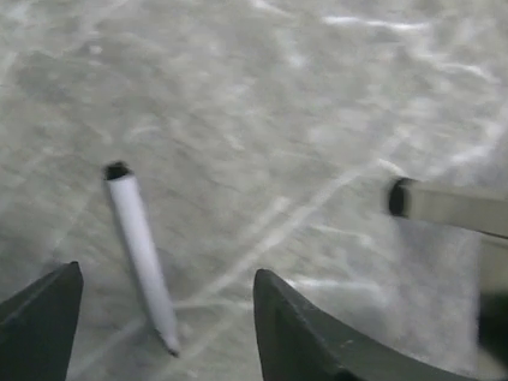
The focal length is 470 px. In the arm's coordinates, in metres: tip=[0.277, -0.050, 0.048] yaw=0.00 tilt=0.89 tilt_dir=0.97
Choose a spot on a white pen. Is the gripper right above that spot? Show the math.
White pen: pixel (121, 183)
Spot straight below the gripper: (112, 251)
Error right in the image ≈ 0.003 m
Error up in the image ≈ 0.026 m
Image right, in the arm's axes = (cos(yaw), sin(yaw)) = (cos(0.00), sin(0.00)) = (1.000, 0.000)
Image up, in the arm's axes = (-sin(yaw), cos(yaw)) = (0.000, 1.000)
Move = error right × image right + error up × image up = 0.003 × (1.000, 0.000) + 0.026 × (0.000, 1.000) = (0.003, 0.026) m
Goal = tip + move = (0.277, -0.050) + (0.003, 0.026) = (0.280, -0.024) m
Distance to move = √(0.003² + 0.026²) = 0.026 m
Lined up (within 0.02 m)? 0.026 ≥ 0.02, so no
